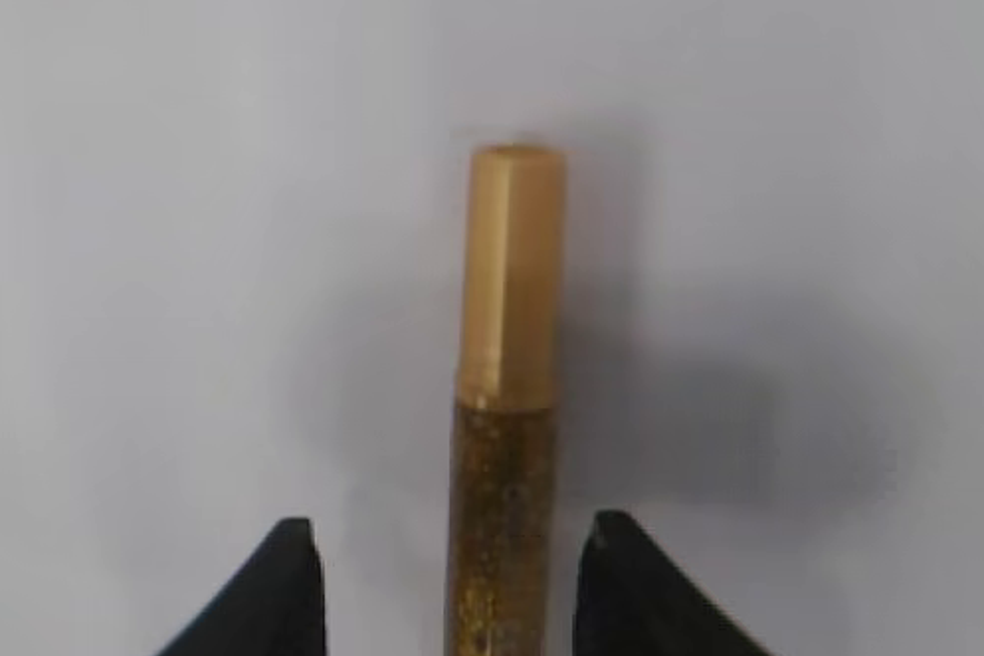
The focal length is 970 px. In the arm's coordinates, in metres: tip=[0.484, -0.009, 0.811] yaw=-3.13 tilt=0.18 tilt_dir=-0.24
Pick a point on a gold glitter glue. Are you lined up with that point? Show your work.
Gold glitter glue: pixel (499, 617)
Where the gripper would land: (454, 508)
Offset right in the picture ≈ 0.007 m
Offset up in the picture ≈ -0.015 m
Picture right, in the arm's axes = (cos(yaw), sin(yaw)) = (cos(-3.13), sin(-3.13)) = (-1.000, -0.012)
Picture up, in the arm's axes = (-sin(yaw), cos(yaw)) = (0.012, -1.000)
Move = offset right × picture right + offset up × picture up = 0.007 × (-1.000, -0.012) + (-0.015) × (0.012, -1.000) = (-0.007, 0.015) m
Target = tip + move = (0.484, -0.009) + (-0.007, 0.015) = (0.477, 0.006) m
Length of the move = √((-0.007)² + 0.015²) = 0.017 m
Lined up (within 0.02 m)? 0.017 < 0.02, so yes
